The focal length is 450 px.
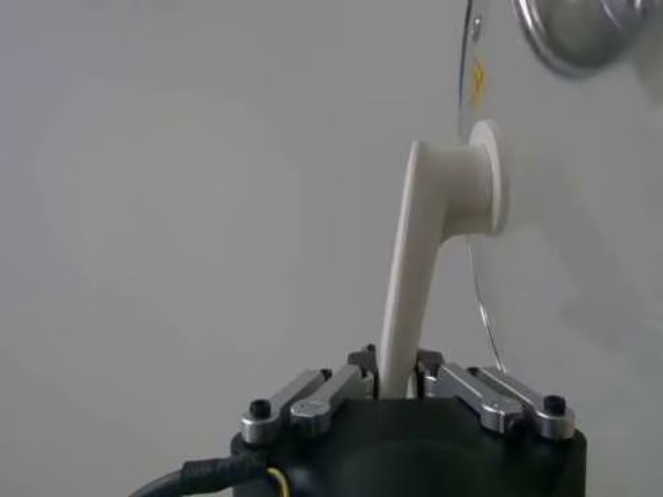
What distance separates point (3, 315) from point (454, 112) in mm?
584

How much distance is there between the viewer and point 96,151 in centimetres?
56.3

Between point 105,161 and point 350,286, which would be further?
point 105,161

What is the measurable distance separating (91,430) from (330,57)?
51.8cm

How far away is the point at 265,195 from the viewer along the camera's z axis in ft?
1.756

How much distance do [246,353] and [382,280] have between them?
0.177 m

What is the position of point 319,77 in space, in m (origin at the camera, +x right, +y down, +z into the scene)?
(-0.013, -0.208, 0.545)

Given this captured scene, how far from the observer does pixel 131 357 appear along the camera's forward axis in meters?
0.531

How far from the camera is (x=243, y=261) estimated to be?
1.735 feet

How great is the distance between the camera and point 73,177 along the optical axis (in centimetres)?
56.3

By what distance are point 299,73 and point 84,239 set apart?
0.325 m

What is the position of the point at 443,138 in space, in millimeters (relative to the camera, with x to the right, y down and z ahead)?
(134, -131, 519)

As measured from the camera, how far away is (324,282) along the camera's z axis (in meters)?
0.515

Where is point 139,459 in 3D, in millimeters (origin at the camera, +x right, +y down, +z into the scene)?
(-215, 239, 516)

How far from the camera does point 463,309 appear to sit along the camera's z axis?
19.42 inches

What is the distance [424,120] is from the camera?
524 mm

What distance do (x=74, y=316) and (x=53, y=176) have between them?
6.79 inches

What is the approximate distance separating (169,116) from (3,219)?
233 mm

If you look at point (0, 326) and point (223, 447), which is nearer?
point (223, 447)

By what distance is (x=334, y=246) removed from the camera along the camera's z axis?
0.519m
